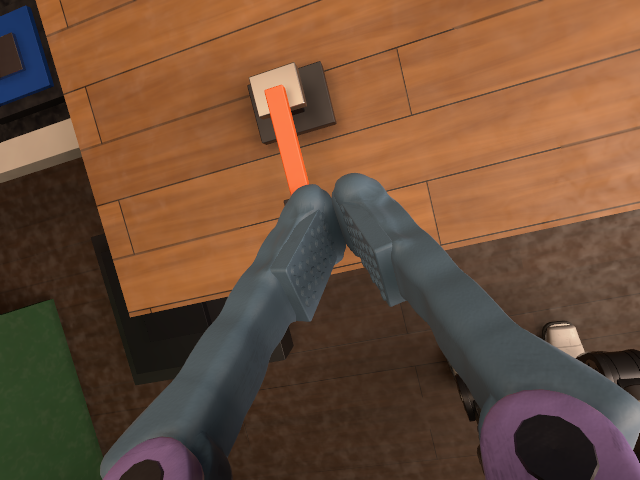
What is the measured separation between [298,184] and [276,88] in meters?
0.137

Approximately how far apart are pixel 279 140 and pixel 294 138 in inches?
0.87

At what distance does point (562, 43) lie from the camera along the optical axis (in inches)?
22.04

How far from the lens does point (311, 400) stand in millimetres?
1520

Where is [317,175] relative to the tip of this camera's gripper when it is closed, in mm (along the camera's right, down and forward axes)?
(-11, -102, 514)

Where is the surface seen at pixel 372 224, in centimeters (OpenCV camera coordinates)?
(1.5, -0.4, 10.4)

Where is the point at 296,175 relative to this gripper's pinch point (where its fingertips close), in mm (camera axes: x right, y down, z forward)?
(-41, -82, 398)

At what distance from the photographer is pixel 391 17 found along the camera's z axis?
59.7 cm

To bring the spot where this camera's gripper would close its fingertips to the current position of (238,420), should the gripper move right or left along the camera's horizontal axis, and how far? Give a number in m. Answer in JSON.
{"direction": "left", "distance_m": 0.026}

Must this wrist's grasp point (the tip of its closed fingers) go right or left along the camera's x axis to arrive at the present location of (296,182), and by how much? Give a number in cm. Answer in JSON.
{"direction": "left", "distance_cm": 4.1}

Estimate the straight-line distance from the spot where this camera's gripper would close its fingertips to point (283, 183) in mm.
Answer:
539

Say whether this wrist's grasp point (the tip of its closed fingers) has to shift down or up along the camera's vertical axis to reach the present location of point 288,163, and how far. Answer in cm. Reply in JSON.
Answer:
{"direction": "up", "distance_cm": 9.9}

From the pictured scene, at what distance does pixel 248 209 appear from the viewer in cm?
67.9

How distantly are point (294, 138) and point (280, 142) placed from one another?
0.021m

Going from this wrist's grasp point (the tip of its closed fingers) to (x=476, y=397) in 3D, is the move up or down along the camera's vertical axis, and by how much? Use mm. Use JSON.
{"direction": "down", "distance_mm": 41}

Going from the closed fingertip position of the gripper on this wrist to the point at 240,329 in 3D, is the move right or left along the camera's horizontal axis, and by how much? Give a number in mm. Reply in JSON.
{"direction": "left", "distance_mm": 26}

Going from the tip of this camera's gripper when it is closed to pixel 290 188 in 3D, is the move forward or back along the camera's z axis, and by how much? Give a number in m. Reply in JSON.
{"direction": "forward", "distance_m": 0.402}

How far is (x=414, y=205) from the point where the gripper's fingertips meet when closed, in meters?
0.517

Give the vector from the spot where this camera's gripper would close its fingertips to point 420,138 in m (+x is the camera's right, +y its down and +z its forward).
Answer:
(0.158, -0.156, 0.477)

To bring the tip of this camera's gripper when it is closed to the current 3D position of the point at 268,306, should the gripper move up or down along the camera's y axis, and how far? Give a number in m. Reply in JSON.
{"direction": "down", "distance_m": 0.028}
